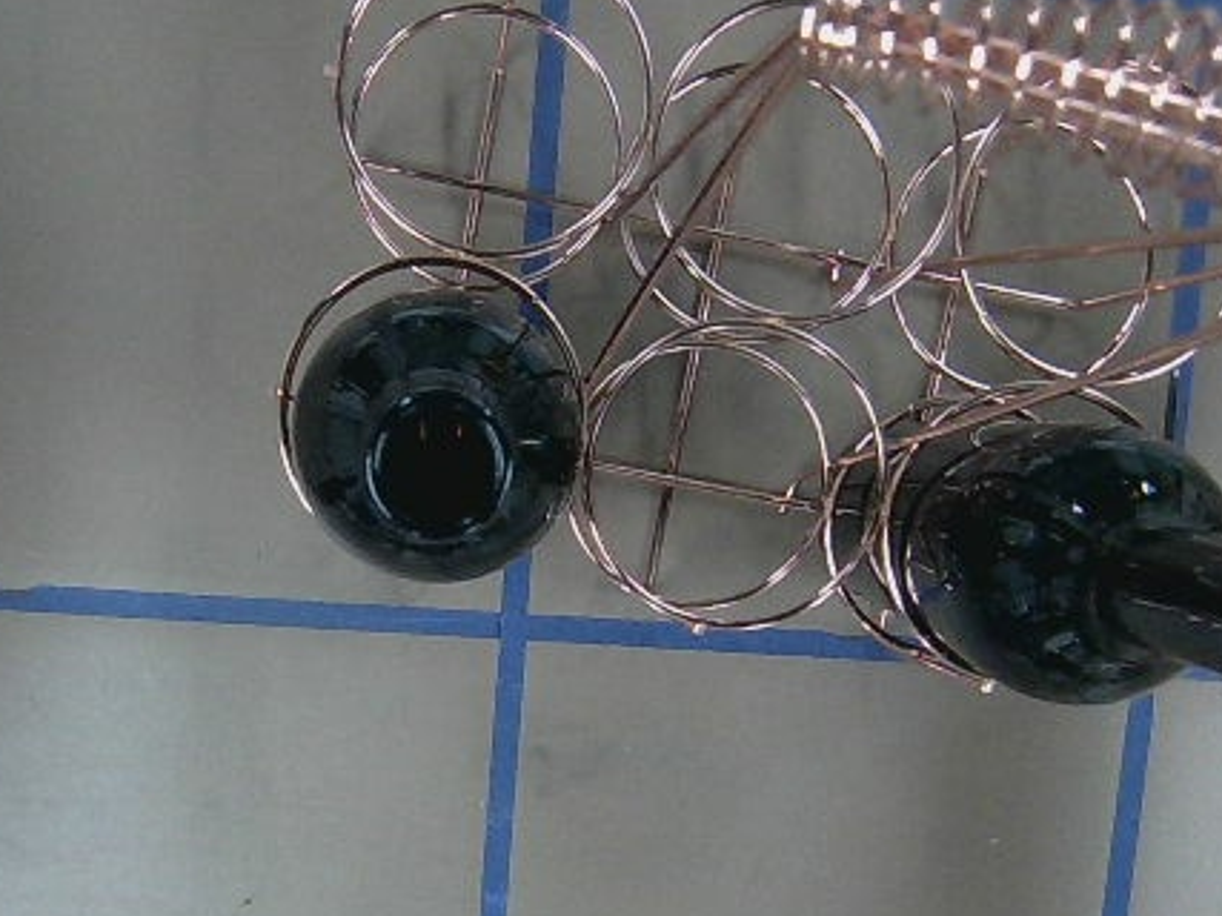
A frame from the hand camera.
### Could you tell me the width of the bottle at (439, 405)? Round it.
About 3 inches.

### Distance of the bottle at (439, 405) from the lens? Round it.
About 9 inches.

